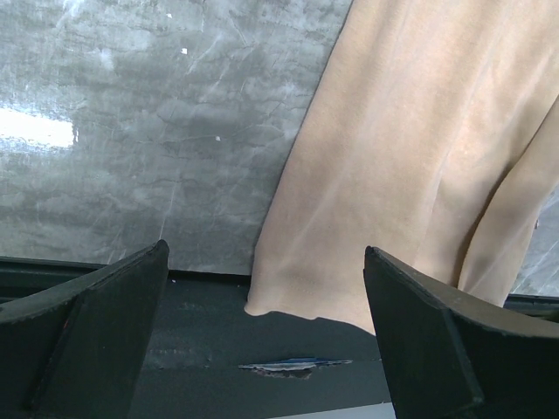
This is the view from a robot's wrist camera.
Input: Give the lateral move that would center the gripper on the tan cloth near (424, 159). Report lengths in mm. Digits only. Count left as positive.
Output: -104
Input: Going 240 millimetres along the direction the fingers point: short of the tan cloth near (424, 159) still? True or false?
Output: false
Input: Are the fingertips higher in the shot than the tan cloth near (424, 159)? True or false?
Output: false
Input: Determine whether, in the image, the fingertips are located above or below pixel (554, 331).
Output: above
